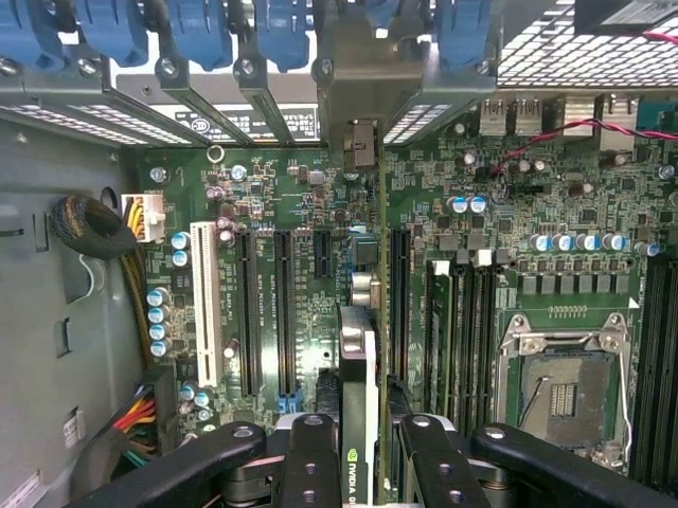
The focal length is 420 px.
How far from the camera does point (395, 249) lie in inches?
8.64

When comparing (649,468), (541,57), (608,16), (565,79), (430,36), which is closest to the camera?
(608,16)

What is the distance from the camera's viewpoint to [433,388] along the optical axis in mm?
233

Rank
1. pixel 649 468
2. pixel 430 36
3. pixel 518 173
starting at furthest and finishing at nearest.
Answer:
pixel 649 468, pixel 518 173, pixel 430 36

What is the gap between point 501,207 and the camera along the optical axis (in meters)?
0.22

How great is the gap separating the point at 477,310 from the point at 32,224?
207mm

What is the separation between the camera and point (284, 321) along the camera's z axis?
0.746ft

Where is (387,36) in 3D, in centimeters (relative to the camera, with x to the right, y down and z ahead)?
(1.2, -5.5, 10.3)

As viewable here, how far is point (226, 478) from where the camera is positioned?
9.3 cm

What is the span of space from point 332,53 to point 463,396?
19.7cm

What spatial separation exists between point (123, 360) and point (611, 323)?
0.27 meters

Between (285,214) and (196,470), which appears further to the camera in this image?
(285,214)

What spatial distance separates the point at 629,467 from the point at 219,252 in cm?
26.8

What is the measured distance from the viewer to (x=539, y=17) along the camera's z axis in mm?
110

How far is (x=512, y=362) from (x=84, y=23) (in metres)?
0.24

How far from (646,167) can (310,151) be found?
0.18 metres

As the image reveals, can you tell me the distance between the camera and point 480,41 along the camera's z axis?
0.10 m

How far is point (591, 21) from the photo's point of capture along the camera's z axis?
8.6 cm

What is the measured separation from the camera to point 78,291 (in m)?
0.17

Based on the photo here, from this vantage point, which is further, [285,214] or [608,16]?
[285,214]

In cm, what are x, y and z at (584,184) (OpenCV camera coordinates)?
(12.6, -3.8, 21.2)

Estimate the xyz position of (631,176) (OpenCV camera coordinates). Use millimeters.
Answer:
(159, -45, 223)

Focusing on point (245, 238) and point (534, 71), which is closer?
point (534, 71)
